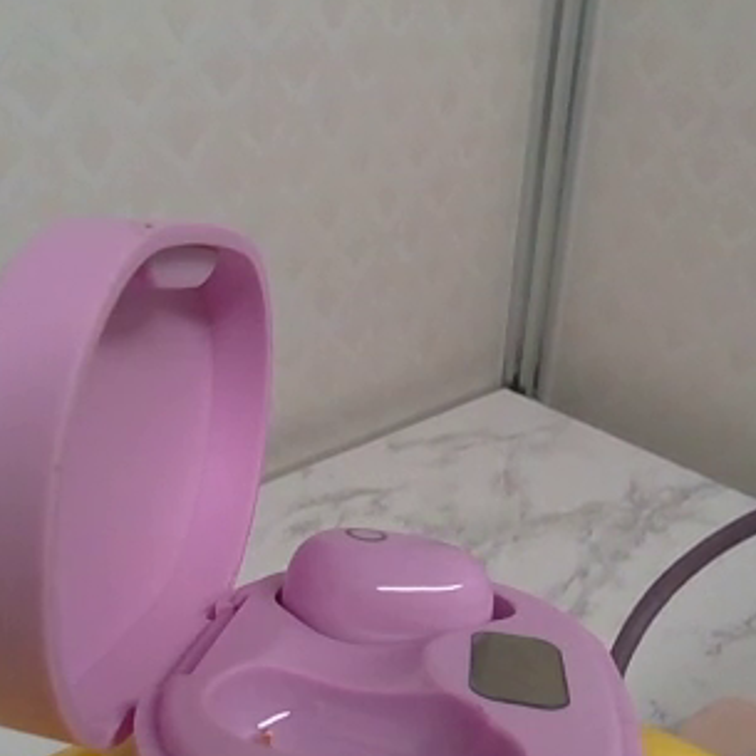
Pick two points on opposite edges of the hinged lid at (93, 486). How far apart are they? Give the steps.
Actual span ≈ 4.2 cm
Edge pixels: (44, 735), (146, 227)
Span in pixels = √((146 - 44)² + (735 - 227)²) = 518 px
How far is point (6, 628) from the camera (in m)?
0.072
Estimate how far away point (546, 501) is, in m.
0.756
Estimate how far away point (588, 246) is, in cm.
89.6
